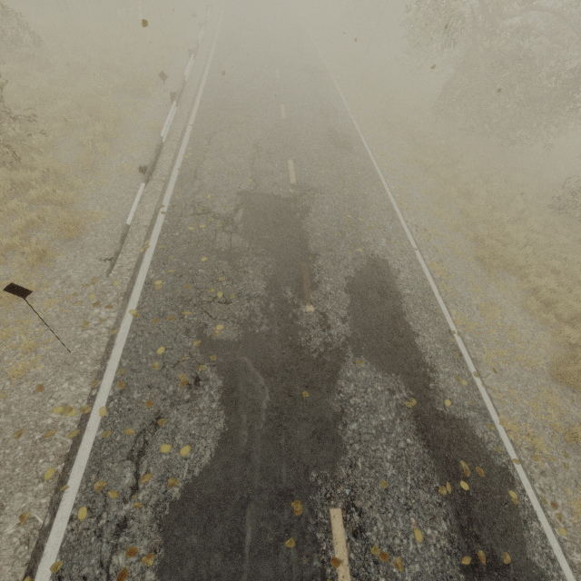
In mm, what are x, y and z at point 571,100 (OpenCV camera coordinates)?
(12052, -8158, 12461)

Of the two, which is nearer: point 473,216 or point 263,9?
point 473,216

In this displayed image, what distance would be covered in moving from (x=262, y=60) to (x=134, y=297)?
17.6 meters

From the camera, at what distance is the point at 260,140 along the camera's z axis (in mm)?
10867

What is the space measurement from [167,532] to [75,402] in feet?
8.06

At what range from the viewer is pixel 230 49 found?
17.3m

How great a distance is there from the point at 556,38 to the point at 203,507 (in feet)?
84.2

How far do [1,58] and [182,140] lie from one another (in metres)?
8.21

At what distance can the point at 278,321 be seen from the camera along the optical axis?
239 inches

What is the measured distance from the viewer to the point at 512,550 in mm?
4434

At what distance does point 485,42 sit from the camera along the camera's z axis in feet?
42.4

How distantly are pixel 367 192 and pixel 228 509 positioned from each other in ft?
31.4

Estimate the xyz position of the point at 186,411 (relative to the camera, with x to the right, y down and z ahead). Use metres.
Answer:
(-1.69, 1.97, 4.72)

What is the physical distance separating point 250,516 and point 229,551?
16.8 inches

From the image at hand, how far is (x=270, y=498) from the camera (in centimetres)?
419

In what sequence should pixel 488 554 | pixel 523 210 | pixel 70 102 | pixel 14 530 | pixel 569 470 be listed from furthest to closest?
1. pixel 523 210
2. pixel 70 102
3. pixel 569 470
4. pixel 488 554
5. pixel 14 530

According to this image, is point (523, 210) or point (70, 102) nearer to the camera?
point (70, 102)

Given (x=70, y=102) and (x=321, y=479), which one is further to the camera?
(x=70, y=102)

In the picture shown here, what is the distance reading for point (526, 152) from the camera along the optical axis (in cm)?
1611

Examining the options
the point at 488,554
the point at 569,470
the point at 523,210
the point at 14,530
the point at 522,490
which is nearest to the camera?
the point at 14,530

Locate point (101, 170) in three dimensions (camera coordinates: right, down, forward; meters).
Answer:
(-5.49, -3.49, 8.43)

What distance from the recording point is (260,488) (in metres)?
4.24

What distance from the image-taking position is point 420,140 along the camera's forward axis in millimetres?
13945
